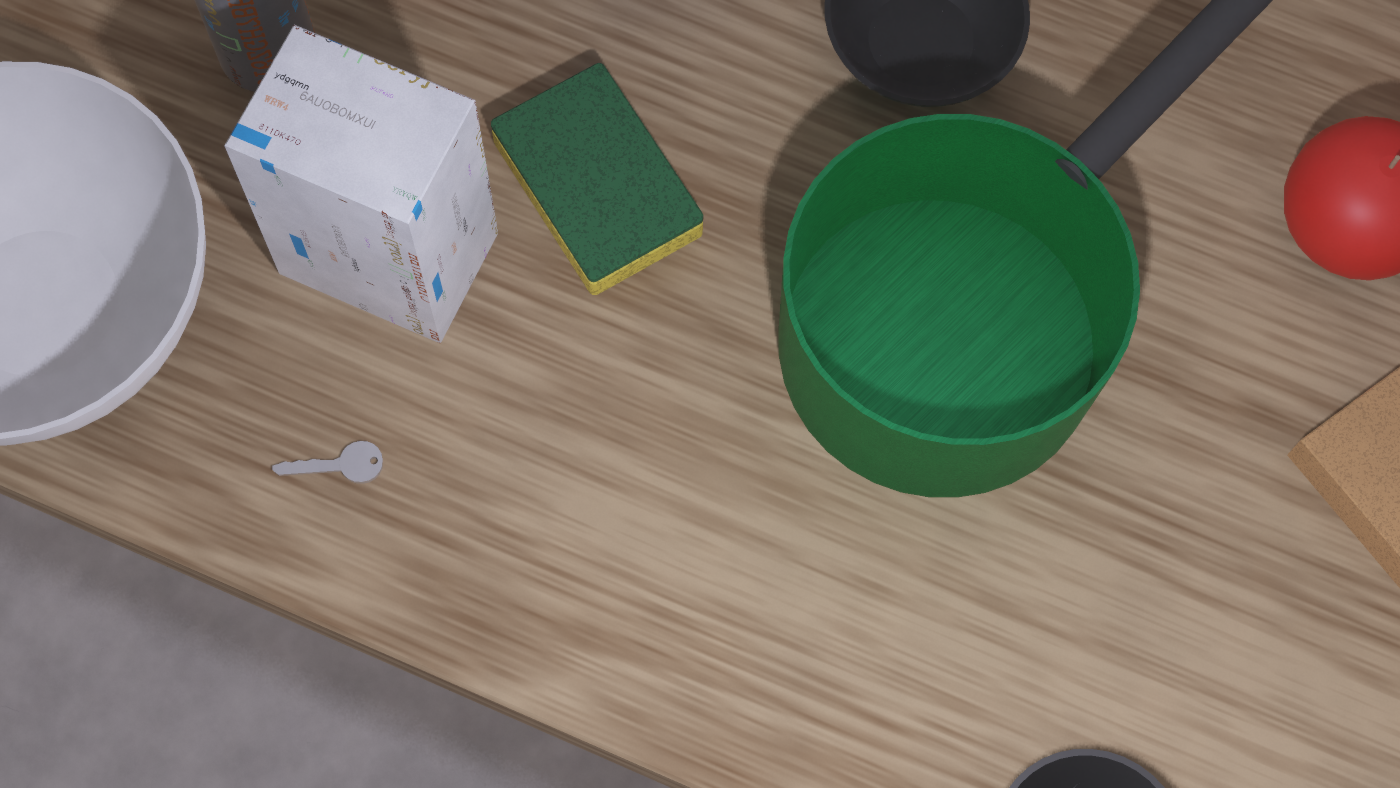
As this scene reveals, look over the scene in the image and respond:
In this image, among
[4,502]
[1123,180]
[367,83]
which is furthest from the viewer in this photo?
[4,502]

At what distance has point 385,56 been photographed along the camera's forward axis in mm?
1190

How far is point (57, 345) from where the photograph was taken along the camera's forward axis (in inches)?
44.44

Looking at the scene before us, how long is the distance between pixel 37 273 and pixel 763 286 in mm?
375

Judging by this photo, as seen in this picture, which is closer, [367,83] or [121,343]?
[367,83]

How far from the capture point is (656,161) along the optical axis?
1145 mm

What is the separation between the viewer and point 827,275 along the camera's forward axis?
114.9cm

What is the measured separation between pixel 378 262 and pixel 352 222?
41mm

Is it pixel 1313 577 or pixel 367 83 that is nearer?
pixel 367 83

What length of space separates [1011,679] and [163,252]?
0.478 m

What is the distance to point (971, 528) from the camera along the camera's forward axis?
1110mm

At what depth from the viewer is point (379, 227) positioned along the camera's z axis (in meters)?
1.012

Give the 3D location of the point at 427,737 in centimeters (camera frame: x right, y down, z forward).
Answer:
(-24.6, 31.0, 199.9)

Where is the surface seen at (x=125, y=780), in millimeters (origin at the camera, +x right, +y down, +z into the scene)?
(-514, 346, 1982)

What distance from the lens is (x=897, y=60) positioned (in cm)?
119.0

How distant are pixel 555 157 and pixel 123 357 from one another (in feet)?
0.794

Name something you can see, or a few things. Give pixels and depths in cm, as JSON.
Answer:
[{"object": "key", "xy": [346, 464], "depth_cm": 111.2}, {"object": "sponge", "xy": [597, 178], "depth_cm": 114.2}]

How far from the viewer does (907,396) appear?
1.128 m
